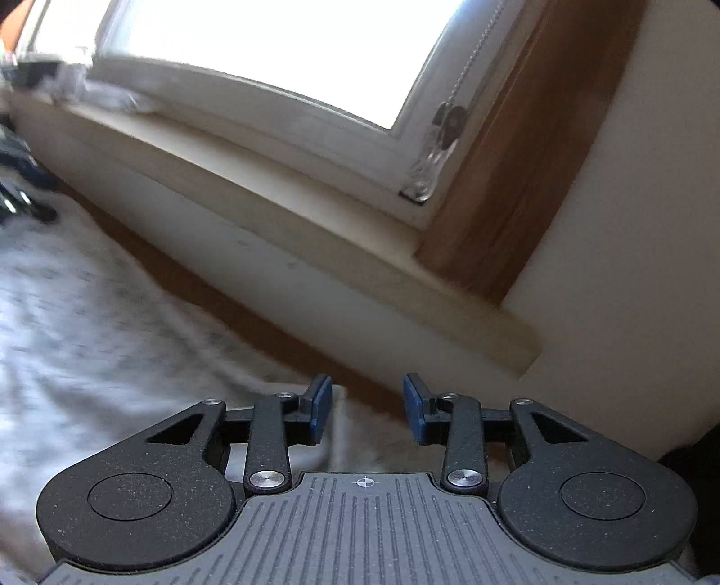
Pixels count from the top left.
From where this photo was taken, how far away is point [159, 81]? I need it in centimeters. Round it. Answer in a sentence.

From the lens, point [159, 81] is about 26 cm away.

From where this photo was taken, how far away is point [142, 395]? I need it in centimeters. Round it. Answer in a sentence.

From the lens, point [142, 395] is about 16 cm away.

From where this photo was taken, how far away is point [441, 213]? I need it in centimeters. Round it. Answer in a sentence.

From the lens, point [441, 213] is about 23 cm away.

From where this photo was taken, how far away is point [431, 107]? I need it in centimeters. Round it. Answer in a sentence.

From the lens, point [431, 107] is about 24 cm away.

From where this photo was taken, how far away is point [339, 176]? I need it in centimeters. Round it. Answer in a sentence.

From the lens, point [339, 176] is about 28 cm away.

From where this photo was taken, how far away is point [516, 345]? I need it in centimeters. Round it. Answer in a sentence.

From the lens, point [516, 345] is about 21 cm away.

